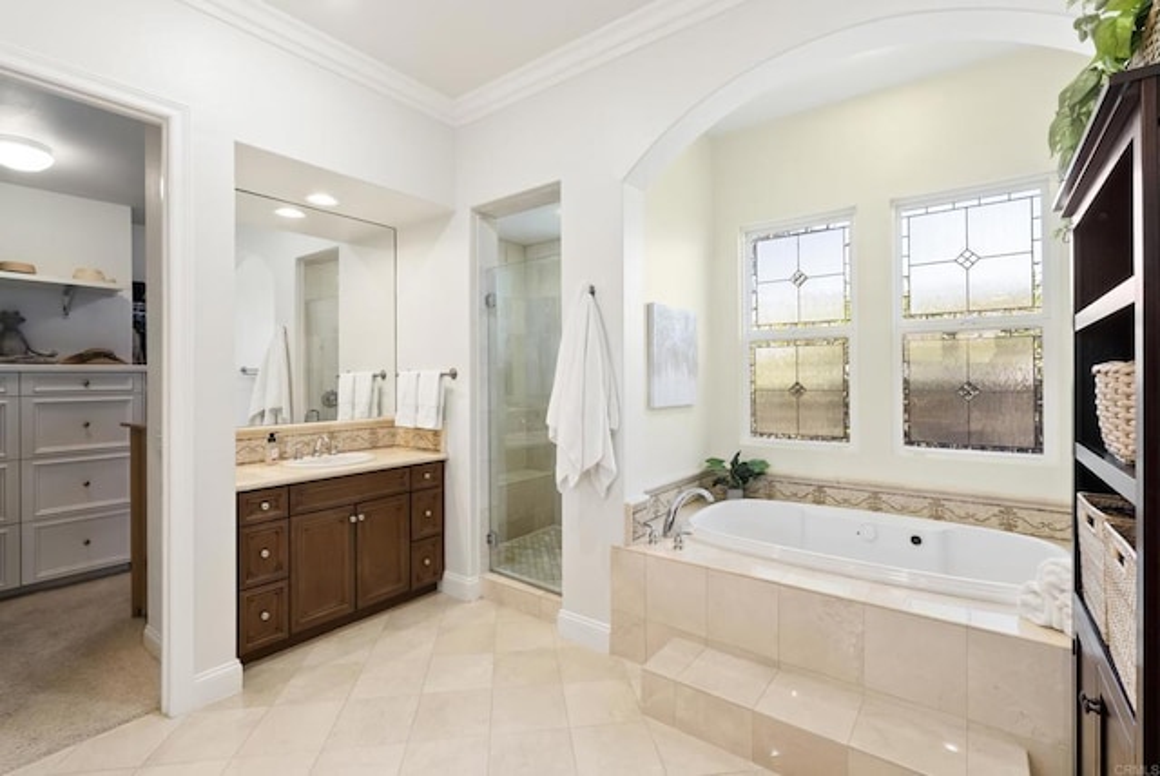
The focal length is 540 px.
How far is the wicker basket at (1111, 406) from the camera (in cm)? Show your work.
Edges: (1115, 360), (1124, 464)
Physical size ≈ 18.5 cm
Apparent size = √((1124 - 1115)² + (464 - 360)²) = 104 px
Depth = focal length × physical size / apparent size = 540 × 18.5 / 104 = 96.1 cm
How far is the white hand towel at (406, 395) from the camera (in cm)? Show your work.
Edges: (408, 370), (404, 427)
Physical size ≈ 34.3 cm
Apparent size = √((408 - 404)² + (427 - 370)²) = 57 px
Depth = focal length × physical size / apparent size = 540 × 34.3 / 57 = 324.9 cm
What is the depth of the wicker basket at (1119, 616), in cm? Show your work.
Edges: (1127, 538), (1127, 698)
Physical size ≈ 27.9 cm
Apparent size = 698 - 538 = 160 px
Depth = focal length × physical size / apparent size = 540 × 27.9 / 160 = 94.2 cm
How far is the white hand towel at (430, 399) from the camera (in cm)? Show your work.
Edges: (429, 369), (429, 430)
Physical size ≈ 35.3 cm
Apparent size = 430 - 369 = 61 px
Depth = focal length × physical size / apparent size = 540 × 35.3 / 61 = 312.5 cm
